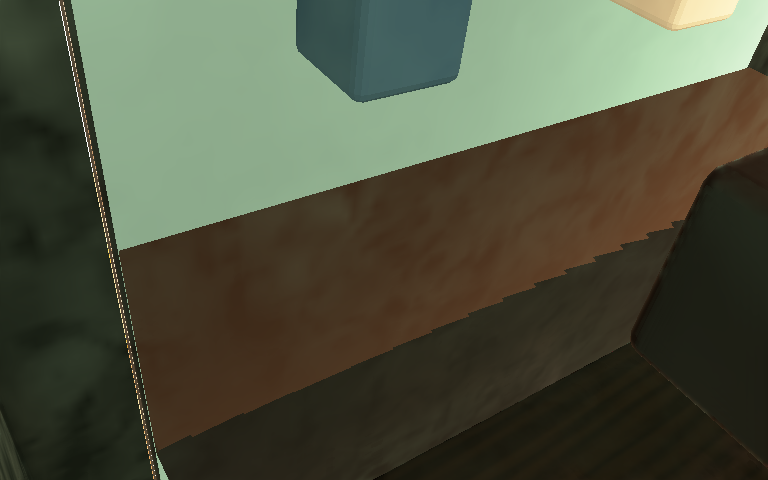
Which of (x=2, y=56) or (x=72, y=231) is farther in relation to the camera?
(x=72, y=231)

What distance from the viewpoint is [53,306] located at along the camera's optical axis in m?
0.26

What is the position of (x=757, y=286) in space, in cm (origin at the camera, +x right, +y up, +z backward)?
(11.9, -1.5, -22.4)

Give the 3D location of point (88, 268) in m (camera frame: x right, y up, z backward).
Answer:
(-0.107, -0.010, -0.254)

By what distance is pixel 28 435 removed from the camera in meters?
0.29

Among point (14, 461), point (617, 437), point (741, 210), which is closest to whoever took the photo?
point (741, 210)

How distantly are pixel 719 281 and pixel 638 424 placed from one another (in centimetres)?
33.0

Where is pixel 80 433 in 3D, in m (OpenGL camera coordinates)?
(-0.131, -0.084, -0.302)

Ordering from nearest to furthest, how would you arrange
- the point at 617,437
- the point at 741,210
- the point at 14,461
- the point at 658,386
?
1. the point at 741,210
2. the point at 14,461
3. the point at 617,437
4. the point at 658,386

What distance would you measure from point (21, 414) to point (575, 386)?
0.41 m

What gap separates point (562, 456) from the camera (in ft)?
1.64

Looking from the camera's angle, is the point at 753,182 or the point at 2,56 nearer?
the point at 2,56

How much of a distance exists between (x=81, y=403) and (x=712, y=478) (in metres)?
0.43

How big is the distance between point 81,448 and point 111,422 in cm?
1.7

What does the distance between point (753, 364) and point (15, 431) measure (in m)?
0.28

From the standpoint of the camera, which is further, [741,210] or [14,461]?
[14,461]

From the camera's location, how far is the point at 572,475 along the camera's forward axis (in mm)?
490

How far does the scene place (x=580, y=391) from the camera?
548 millimetres

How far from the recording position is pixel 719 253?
0.23m

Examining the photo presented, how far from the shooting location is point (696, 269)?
241mm

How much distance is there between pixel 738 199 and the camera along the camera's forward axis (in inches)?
8.71

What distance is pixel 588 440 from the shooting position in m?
0.51

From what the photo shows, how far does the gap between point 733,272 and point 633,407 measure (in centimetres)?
34.3
